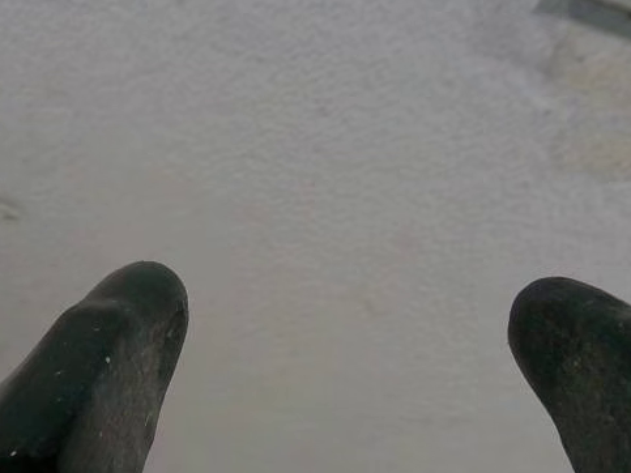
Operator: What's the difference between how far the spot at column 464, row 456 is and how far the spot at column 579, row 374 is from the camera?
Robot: 20.4 cm
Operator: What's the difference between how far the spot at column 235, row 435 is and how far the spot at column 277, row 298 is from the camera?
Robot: 5.8 cm
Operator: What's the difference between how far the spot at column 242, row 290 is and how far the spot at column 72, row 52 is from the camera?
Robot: 4.9 cm
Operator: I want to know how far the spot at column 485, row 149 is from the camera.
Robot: 19.6 cm
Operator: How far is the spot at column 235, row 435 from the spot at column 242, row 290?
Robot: 10.8 cm
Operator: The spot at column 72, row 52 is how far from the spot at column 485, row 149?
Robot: 15.9 cm
